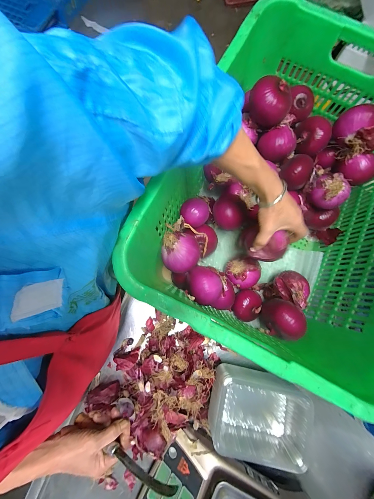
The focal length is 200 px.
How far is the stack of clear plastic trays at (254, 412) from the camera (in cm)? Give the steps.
Endpoints: (209, 402), (312, 426)
Physical span ≈ 21.7 cm
Span in the image = sqrt((312 - 209)^2 + (426 - 402)^2) = 106 px
Distance from the camera = focal length * physical span / span in the image = 200 * 21.7 / 106 = 40.9 cm
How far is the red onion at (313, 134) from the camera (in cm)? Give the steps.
Endpoints: (313, 115), (313, 157)
Physical span ≈ 9.9 cm
Span in the image = 157 - 115 = 42 px
Distance from the camera = focal length * physical span / span in the image = 200 * 9.9 / 42 = 47.1 cm
